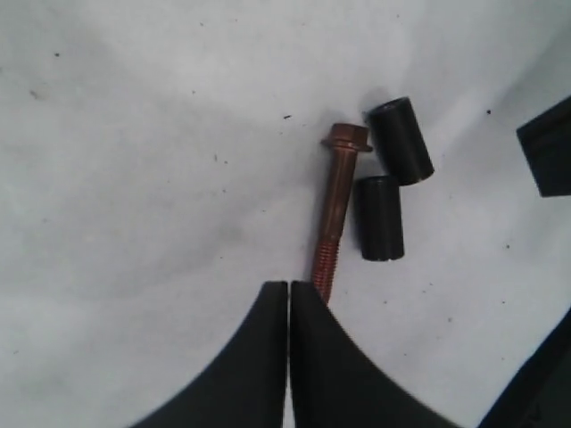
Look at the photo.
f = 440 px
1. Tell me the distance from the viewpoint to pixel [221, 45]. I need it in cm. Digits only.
16
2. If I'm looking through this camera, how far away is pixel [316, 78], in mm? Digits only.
175
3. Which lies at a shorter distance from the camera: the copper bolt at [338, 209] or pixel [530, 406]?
copper bolt at [338, 209]
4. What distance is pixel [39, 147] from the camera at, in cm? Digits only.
14
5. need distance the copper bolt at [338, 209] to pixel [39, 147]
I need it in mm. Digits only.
106
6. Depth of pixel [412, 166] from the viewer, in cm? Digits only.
18
